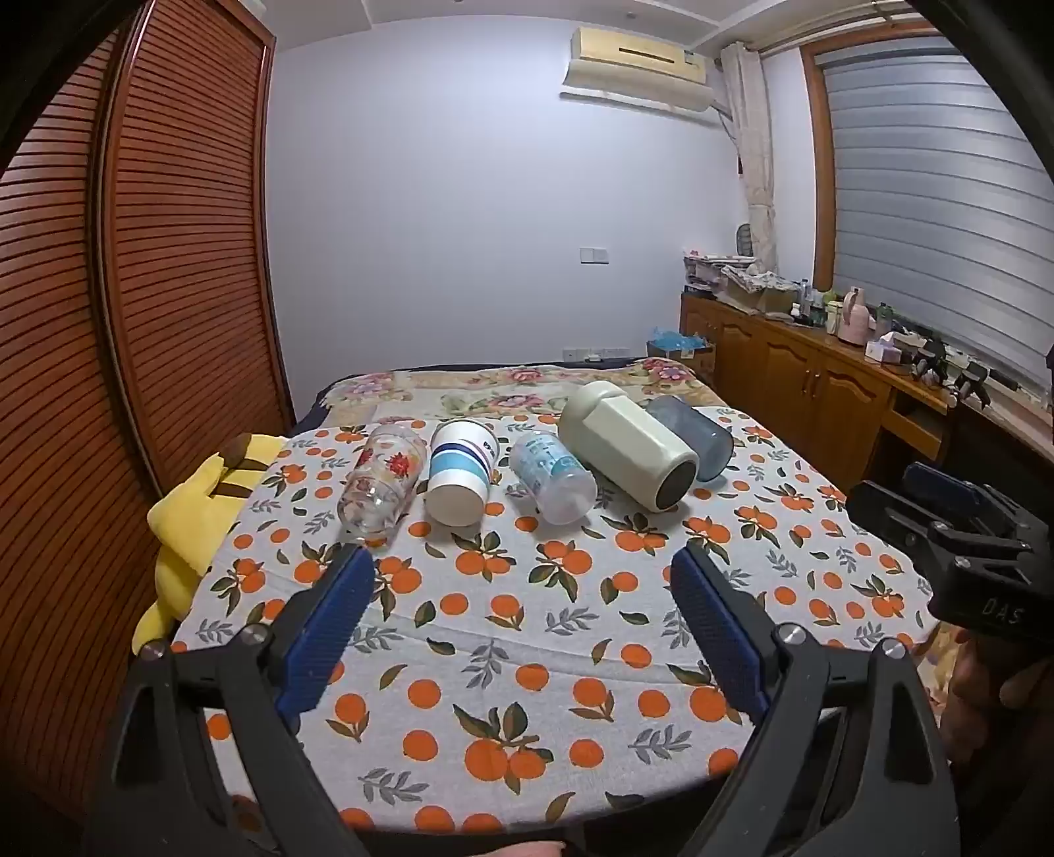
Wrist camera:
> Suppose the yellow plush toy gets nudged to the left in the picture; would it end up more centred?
no
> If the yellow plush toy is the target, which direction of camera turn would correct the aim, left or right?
left
